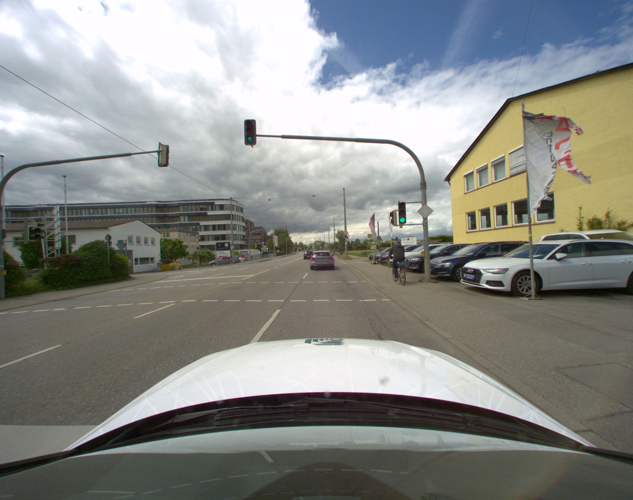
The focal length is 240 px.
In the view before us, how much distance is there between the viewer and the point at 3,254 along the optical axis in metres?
9.90

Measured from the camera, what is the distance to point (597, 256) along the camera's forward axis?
617cm

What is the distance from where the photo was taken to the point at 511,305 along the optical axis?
5.31 metres

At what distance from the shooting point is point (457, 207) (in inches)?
863

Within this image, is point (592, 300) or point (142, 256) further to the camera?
point (142, 256)

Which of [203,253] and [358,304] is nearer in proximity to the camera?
[358,304]

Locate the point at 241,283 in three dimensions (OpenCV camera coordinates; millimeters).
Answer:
(-3852, 1653, 11481)

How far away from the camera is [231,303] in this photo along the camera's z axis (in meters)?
6.99

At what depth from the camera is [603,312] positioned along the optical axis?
454 centimetres

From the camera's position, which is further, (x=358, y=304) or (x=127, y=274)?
(x=127, y=274)

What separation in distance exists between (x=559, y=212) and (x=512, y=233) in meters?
3.22

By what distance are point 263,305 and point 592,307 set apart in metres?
7.57

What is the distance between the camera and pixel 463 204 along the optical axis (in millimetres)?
20981

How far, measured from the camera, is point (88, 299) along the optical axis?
9.44m

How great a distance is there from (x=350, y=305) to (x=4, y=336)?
749 cm

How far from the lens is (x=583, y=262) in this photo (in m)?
6.12

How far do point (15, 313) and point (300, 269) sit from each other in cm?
1400

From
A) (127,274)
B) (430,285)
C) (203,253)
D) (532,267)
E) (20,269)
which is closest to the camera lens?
(532,267)

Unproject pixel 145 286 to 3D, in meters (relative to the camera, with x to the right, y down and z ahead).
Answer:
(-9.57, 2.06, 12.93)

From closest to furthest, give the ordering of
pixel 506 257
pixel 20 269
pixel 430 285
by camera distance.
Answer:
pixel 506 257 → pixel 430 285 → pixel 20 269

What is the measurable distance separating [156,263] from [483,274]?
4942 cm

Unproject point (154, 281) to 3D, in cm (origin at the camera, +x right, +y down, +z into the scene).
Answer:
(-1111, 219, 1585)

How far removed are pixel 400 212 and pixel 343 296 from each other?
3915 millimetres
